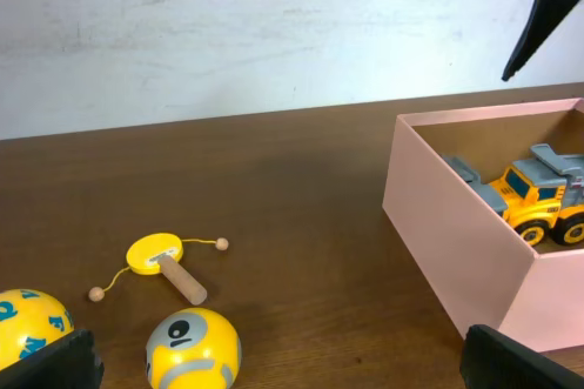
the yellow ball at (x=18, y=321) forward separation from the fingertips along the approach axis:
4.0 in.
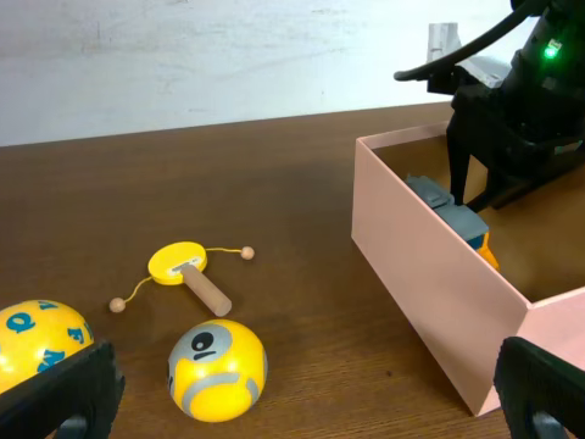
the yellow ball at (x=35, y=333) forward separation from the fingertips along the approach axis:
4.0 in.
